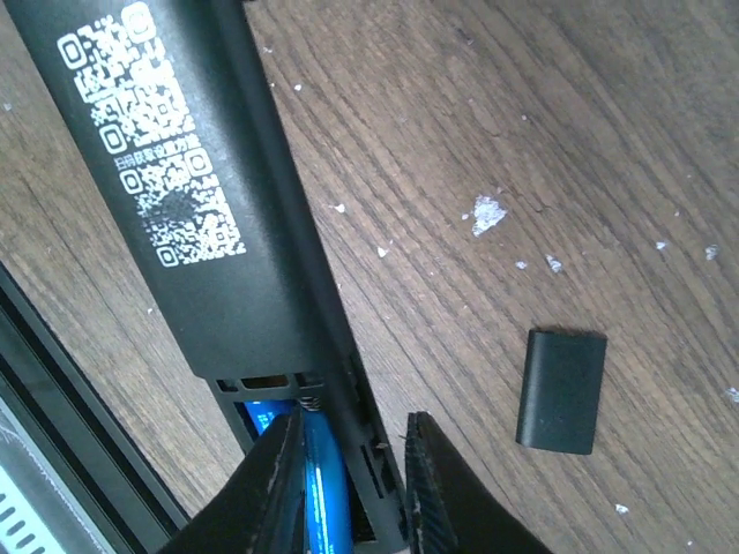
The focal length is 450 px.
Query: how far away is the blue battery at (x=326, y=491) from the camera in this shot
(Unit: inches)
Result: Approx. 3.8 in
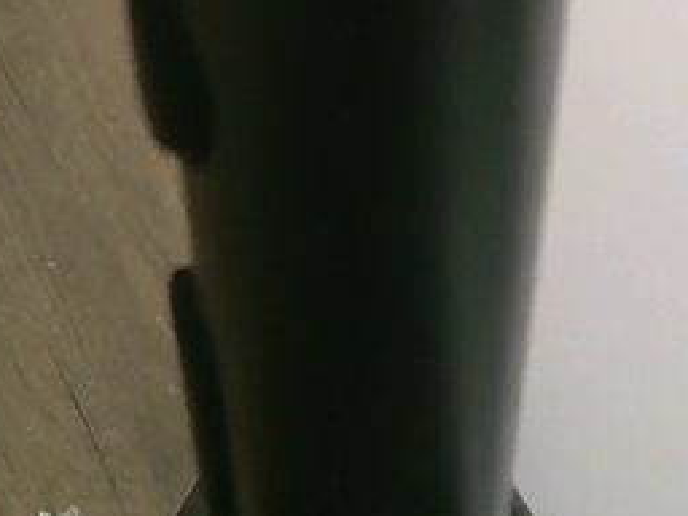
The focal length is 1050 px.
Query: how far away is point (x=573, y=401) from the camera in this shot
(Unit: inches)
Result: Approx. 24.3 in
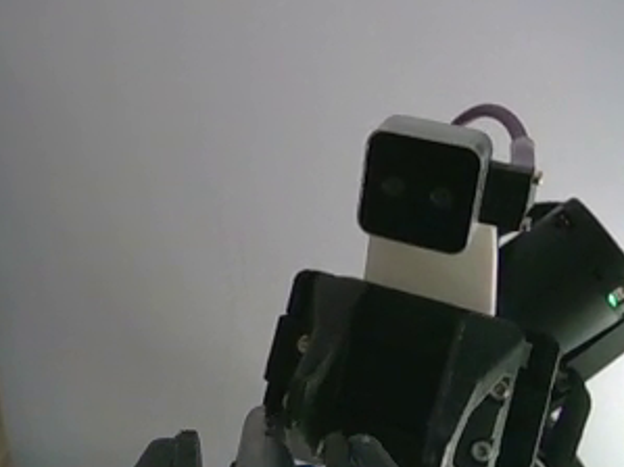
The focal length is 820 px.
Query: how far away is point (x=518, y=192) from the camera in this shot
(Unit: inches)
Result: Approx. 11.2 in
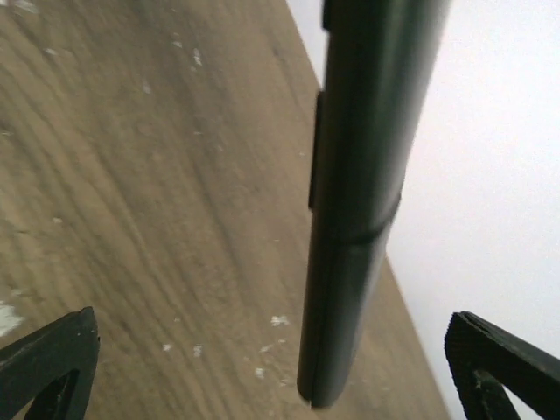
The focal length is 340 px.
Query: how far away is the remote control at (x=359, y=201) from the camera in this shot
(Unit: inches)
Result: Approx. 2.0 in
